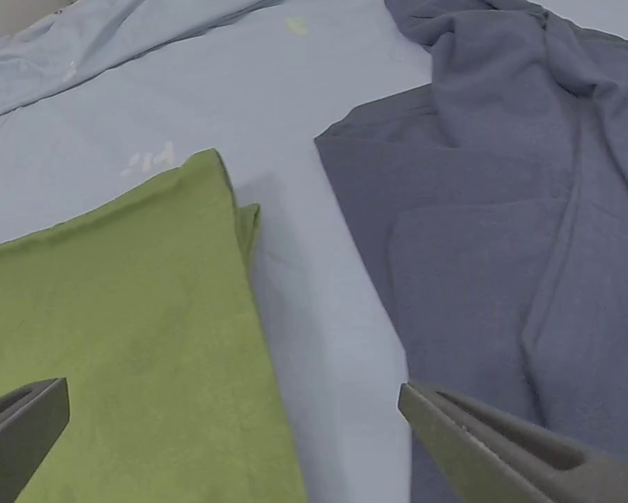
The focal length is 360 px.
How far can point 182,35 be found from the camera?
396 mm

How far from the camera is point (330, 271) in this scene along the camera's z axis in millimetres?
200

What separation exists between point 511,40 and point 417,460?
27.9 centimetres

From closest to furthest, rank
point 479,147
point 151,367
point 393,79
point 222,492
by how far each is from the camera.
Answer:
point 222,492, point 151,367, point 479,147, point 393,79

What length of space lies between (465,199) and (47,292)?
25.5 cm

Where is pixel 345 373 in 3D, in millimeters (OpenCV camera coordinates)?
(16, 57, 170)

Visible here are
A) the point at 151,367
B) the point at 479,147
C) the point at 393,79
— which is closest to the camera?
the point at 151,367

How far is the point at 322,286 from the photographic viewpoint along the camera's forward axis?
0.195m

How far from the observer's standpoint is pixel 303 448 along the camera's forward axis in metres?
0.154

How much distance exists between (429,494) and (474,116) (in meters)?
0.211

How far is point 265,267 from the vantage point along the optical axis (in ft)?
0.675

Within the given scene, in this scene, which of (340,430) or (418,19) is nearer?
(340,430)

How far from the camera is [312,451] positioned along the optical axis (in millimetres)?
153

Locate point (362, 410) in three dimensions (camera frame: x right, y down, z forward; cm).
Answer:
(2.4, 7.1, 16.0)

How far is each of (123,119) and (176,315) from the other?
0.259m

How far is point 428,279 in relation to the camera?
181 millimetres

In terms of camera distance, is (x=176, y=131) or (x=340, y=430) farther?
(x=176, y=131)

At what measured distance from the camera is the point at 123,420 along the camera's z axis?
14.1cm

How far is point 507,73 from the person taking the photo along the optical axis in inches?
9.02

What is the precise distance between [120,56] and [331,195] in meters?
0.380

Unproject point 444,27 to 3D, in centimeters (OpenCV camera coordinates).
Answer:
(11.5, -17.7, 26.3)

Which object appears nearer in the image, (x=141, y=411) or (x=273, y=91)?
(x=141, y=411)

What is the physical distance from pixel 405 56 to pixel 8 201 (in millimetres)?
413
